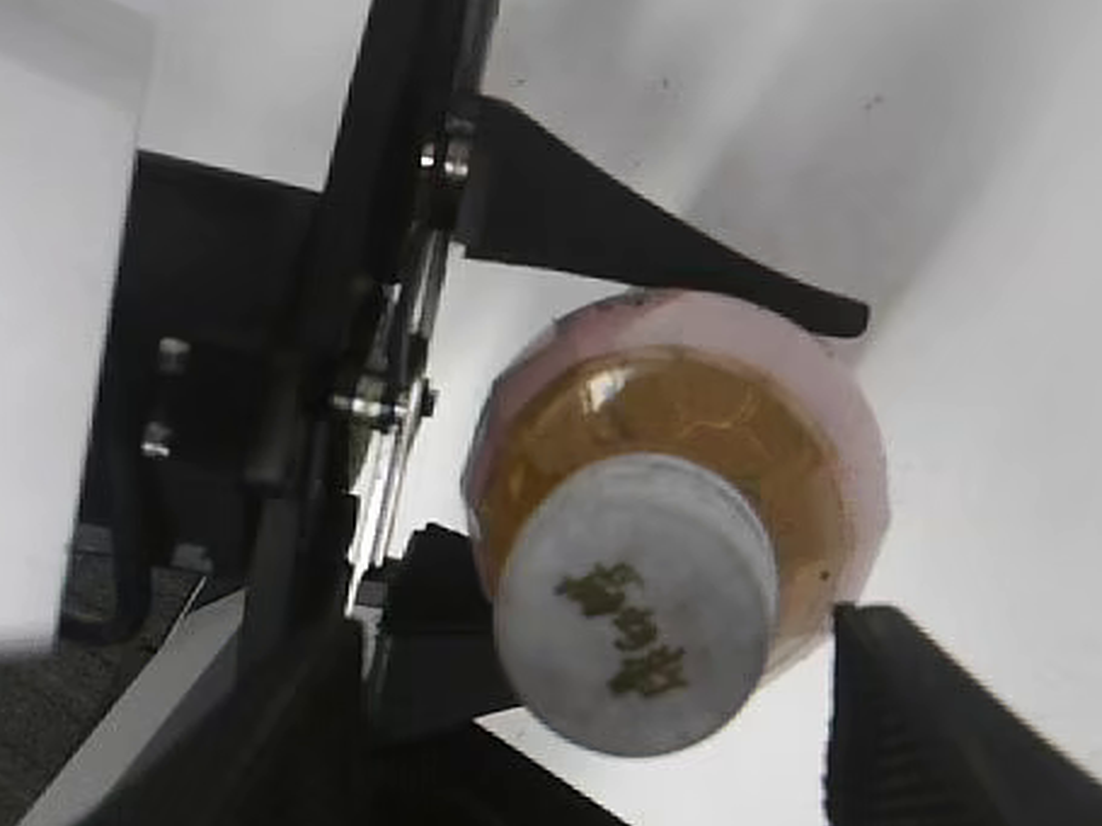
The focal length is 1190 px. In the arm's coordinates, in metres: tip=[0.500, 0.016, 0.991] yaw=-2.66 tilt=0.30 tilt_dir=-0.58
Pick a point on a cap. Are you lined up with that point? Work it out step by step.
Cap: at (630, 604)
Where the gripper would land: (600, 701)
Offset right in the picture ≈ 0.003 m
Offset up in the picture ≈ 0.011 m
Picture right, in the arm's axes = (cos(yaw), sin(yaw)) = (cos(-2.66), sin(-2.66)) = (-0.886, -0.463)
Picture up, in the arm's axes = (-sin(yaw), cos(yaw)) = (0.463, -0.886)
Move = offset right * picture right + offset up * picture up = 0.003 * (-0.886, -0.463) + 0.011 * (0.463, -0.886) = (0.002, -0.011) m
Target = tip + move = (0.500, 0.016) + (0.002, -0.011) = (0.502, 0.005) m
Distance to move = sqrt(0.002^2 + (-0.011)^2) = 0.011 m
Lined up (within 0.02 m)? 0.011 < 0.02, so yes
